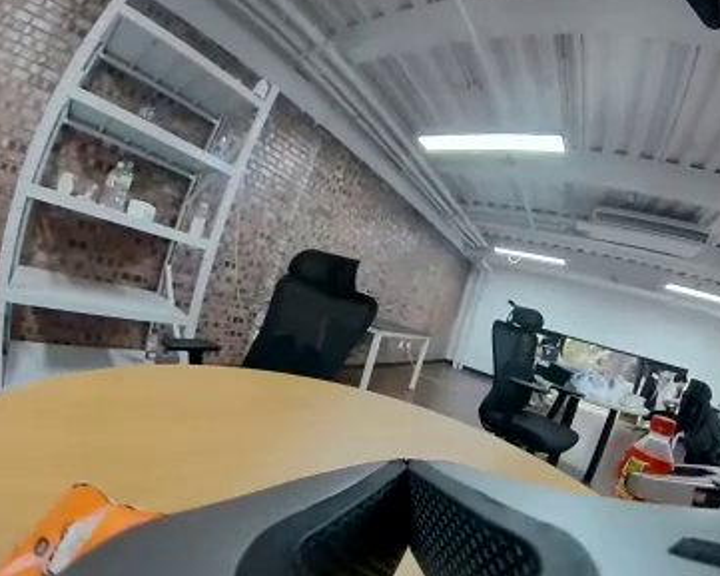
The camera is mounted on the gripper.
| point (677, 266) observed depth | 3.06 meters |
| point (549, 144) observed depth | 1.65 meters |
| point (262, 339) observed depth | 1.23 meters |
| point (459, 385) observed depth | 4.25 meters |
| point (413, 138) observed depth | 3.11 meters |
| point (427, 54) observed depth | 1.99 meters |
